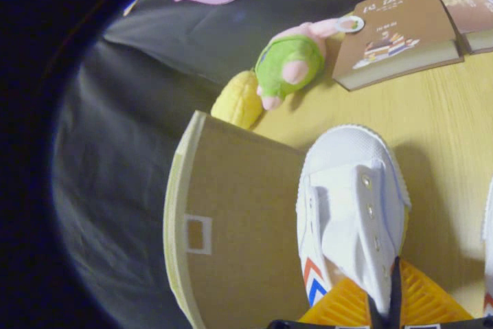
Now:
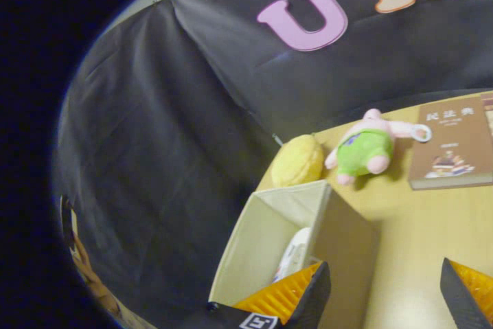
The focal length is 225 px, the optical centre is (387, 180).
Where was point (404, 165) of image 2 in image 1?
[336, 64]
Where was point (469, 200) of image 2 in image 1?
[426, 89]
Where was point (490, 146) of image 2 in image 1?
[444, 16]
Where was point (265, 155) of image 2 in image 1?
hidden
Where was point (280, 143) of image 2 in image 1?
hidden
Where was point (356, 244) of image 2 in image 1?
[269, 181]
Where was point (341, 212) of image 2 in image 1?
[226, 147]
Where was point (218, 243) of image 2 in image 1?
hidden
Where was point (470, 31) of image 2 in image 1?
out of view
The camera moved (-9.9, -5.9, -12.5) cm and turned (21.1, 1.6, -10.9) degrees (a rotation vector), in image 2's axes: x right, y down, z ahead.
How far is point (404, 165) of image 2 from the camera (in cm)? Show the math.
Same point in image 1: (336, 64)
Lens distortion: too large to triangulate
Estimated depth ≈ 51.4 cm
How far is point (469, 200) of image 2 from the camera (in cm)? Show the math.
Same point in image 1: (426, 89)
Lens distortion: too large to triangulate
Estimated depth ≈ 39.0 cm
